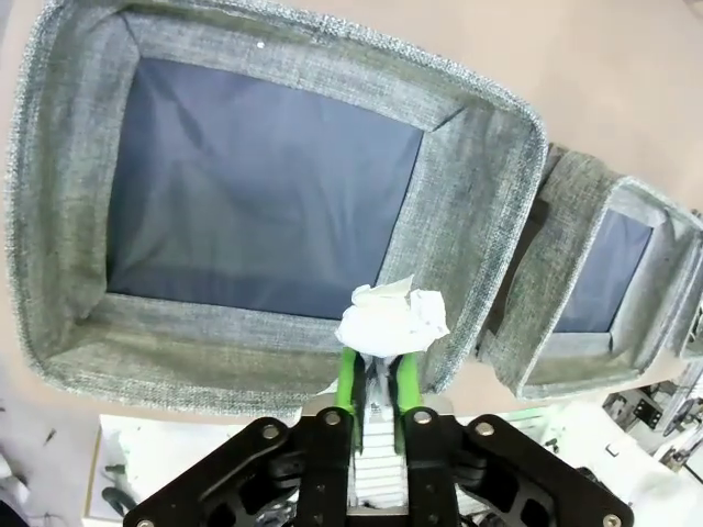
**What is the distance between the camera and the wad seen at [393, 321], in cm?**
13.5 centimeters

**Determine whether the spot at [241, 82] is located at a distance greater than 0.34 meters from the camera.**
nope

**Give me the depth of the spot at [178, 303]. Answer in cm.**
26.9 centimeters

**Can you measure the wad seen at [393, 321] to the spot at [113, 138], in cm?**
20.9 centimeters

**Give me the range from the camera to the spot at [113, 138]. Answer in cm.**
21.1 centimeters

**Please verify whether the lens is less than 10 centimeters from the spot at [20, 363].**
nope

